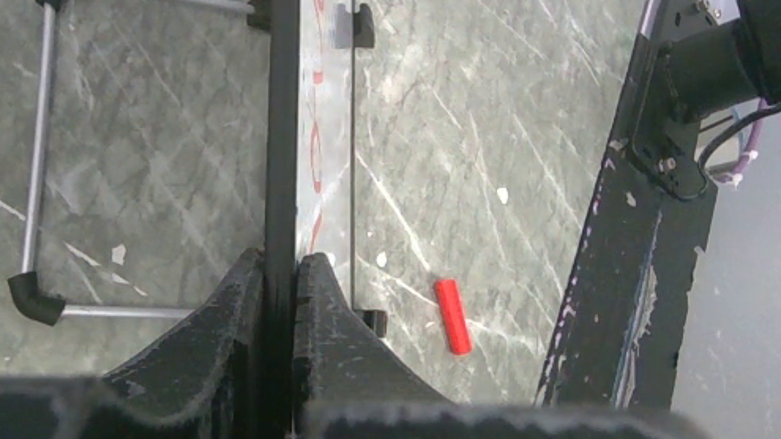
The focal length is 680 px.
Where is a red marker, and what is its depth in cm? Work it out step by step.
Location: (444, 288)
Opposite edges: (444, 280), (462, 354)
Span in pixels = sqrt((462 - 444)**2 + (354 - 280)**2) = 76 px
True span ~ 4.2 cm
Depth = focal length * true span / span in pixels = 680 * 4.2 / 76 = 37.6 cm
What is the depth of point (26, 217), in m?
0.28
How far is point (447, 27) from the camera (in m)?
0.43
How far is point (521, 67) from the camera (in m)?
0.46
